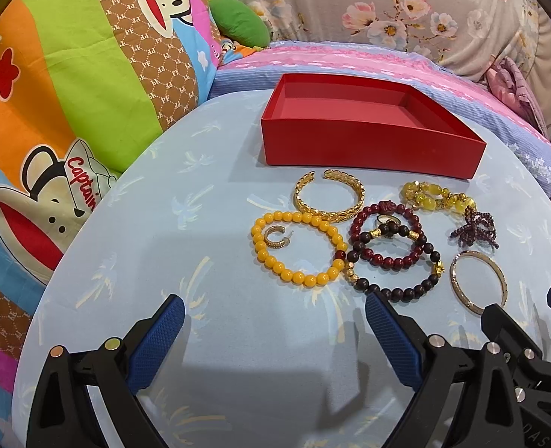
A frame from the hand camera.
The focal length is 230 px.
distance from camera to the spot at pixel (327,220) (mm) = 169
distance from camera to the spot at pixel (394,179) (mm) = 199
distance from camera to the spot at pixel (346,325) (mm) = 117
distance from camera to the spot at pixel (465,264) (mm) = 131
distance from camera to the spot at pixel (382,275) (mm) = 136
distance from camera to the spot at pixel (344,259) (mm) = 144
